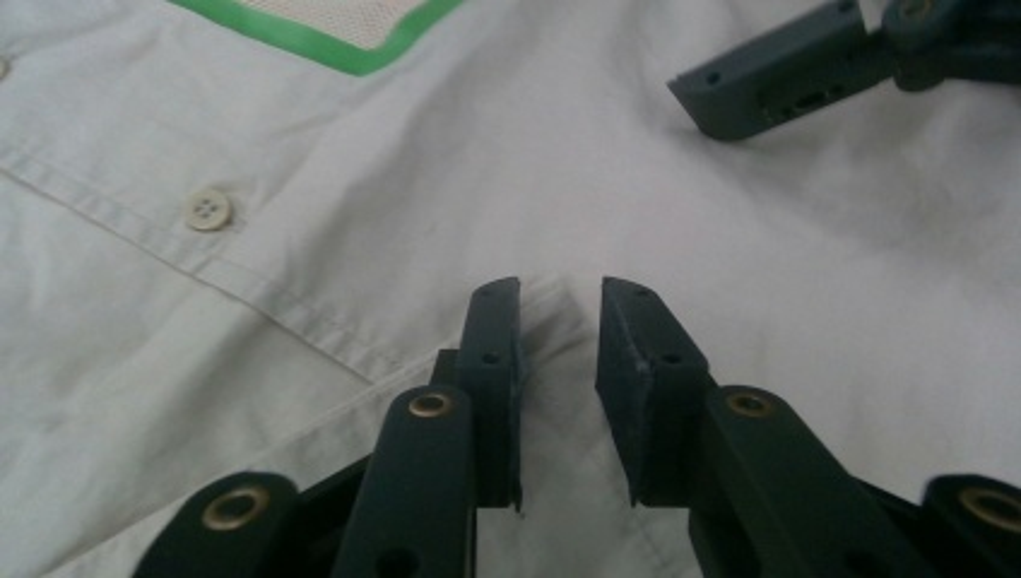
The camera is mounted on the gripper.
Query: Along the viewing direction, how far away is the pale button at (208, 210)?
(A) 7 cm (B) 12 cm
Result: B
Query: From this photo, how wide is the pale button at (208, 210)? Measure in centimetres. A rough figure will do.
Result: 1 cm
